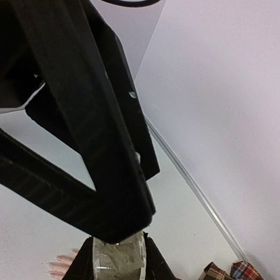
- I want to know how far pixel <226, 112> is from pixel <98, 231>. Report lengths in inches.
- 24.6 inches.
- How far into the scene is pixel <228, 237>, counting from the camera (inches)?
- 24.4 inches.
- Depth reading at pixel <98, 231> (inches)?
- 2.0 inches.
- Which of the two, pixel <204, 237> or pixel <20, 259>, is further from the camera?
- Pixel <204, 237>.
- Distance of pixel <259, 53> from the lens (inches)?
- 18.7 inches.
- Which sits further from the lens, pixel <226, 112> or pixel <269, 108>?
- Pixel <226, 112>.
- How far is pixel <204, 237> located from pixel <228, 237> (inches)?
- 4.5 inches.
